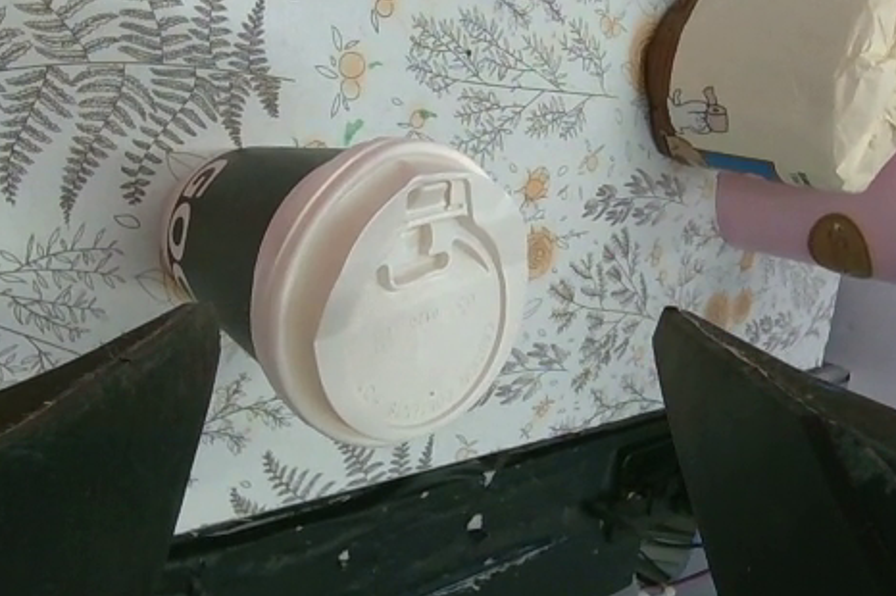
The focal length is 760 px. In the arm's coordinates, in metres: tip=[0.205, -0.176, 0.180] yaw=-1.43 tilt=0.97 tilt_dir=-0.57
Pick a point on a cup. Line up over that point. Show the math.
Cup: pixel (364, 266)
Spot straight below the gripper: (308, 279)
Error right in the image ≈ 0.013 m
Error up in the image ≈ 0.001 m
Image right, in the arm's axes = (cos(yaw), sin(yaw)) = (cos(-1.43), sin(-1.43)) = (0.140, -0.990)
Image up, in the arm's axes = (-sin(yaw), cos(yaw)) = (0.990, 0.140)
Move = error right × image right + error up × image up = 0.013 × (0.140, -0.990) + 0.001 × (0.990, 0.140) = (0.003, -0.013) m
Goal = tip + move = (0.205, -0.176) + (0.003, -0.013) = (0.208, -0.189) m
Length of the move = √(0.003² + (-0.013)²) = 0.013 m
Lined up before the move (within 0.02 m)? 0.013 < 0.02, so yes
